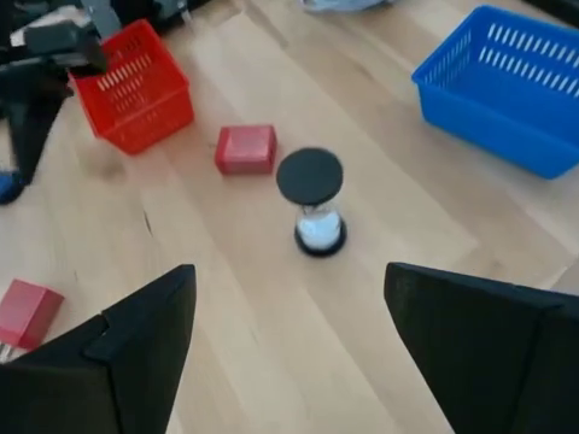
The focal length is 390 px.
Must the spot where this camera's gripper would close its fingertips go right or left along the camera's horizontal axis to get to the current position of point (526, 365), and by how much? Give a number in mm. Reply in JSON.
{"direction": "right", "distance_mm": 34}

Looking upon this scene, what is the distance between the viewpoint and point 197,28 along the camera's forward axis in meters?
0.53

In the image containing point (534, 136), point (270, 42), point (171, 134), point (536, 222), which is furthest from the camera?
point (270, 42)

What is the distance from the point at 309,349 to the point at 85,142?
36.2 centimetres

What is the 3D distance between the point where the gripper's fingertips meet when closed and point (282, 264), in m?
0.24

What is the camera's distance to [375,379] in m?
0.30

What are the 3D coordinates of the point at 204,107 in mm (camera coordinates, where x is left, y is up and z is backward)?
(101, 129, -457)

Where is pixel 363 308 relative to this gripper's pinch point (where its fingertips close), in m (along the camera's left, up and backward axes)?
(-0.057, -0.056, -0.214)

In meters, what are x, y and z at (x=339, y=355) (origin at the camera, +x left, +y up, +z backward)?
(-0.038, -0.108, -0.310)

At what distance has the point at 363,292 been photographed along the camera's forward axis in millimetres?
330

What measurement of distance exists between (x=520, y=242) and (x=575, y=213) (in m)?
0.05

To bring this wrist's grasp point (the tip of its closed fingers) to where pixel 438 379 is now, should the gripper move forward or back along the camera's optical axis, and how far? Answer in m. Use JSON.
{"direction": "back", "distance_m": 0.024}

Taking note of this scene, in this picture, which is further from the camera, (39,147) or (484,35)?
(484,35)

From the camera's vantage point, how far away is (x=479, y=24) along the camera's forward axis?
1.262 ft

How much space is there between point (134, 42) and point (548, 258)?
49.3 cm

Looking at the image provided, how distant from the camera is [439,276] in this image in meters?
0.09

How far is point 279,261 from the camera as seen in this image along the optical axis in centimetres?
35.3

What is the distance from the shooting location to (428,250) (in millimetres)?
339

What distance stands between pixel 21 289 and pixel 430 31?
0.51m

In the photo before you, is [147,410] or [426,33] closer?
[147,410]

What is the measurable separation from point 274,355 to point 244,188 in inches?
6.46

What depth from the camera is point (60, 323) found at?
0.36 metres

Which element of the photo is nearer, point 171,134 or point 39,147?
point 39,147

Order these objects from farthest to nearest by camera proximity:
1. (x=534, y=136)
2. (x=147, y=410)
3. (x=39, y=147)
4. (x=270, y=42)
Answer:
(x=270, y=42)
(x=534, y=136)
(x=39, y=147)
(x=147, y=410)

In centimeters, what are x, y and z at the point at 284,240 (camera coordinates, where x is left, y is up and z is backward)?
(0.6, -2.2, -36.2)

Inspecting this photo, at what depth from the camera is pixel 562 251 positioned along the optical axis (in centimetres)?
32.3

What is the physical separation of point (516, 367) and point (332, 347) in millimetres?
262
